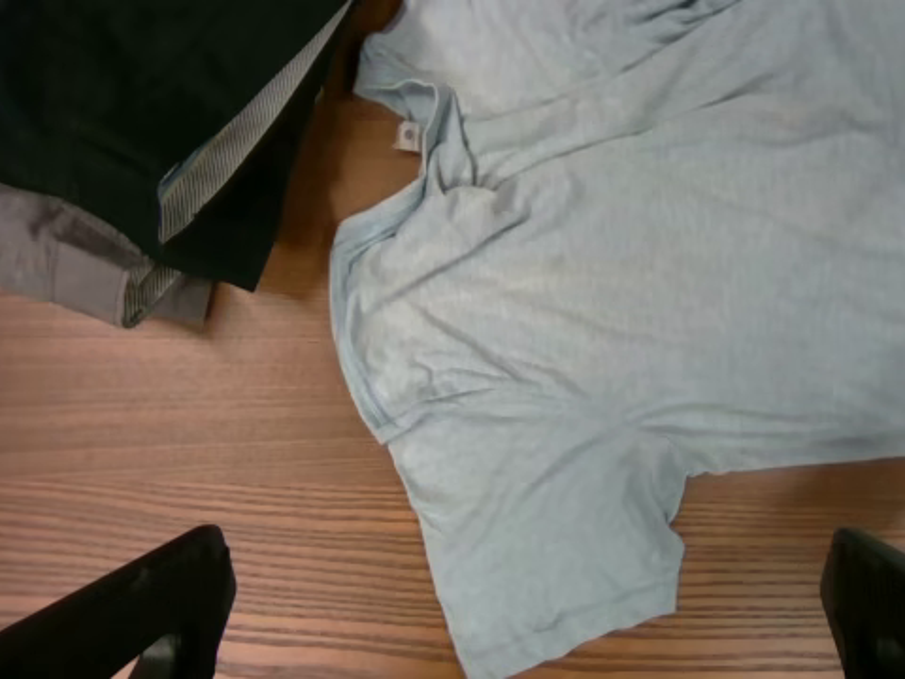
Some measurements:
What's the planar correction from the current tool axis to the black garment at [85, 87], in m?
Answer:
The move is 0.206 m left and 0.054 m up.
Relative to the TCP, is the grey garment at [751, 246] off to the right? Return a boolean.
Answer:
True
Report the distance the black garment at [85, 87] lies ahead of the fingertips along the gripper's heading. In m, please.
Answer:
About 0.230 m.
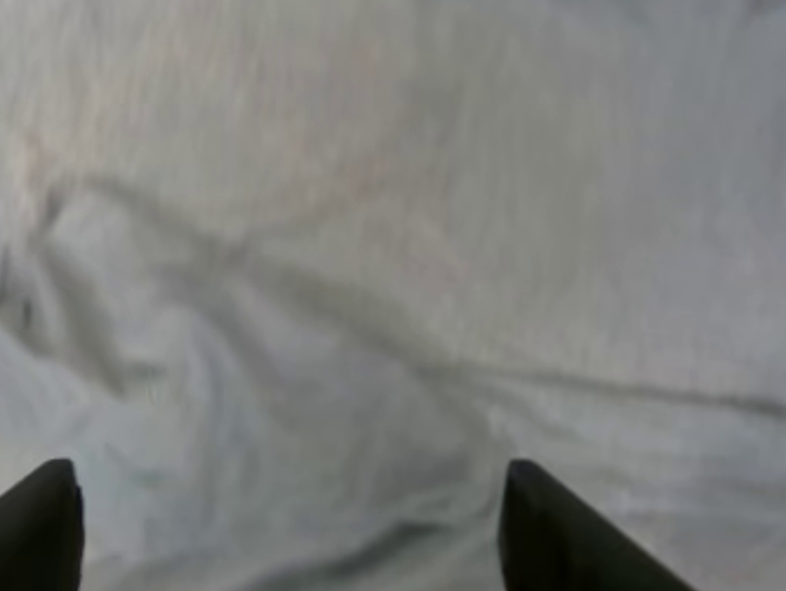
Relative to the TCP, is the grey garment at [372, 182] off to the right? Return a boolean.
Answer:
True
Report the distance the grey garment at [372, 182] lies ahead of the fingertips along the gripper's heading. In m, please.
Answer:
About 0.179 m.
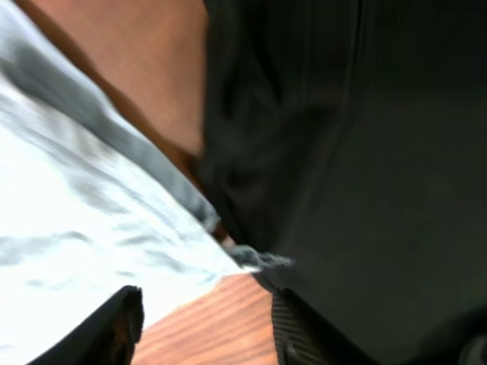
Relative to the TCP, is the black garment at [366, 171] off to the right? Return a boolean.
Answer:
True
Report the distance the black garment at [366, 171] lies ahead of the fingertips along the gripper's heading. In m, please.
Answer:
About 0.090 m.
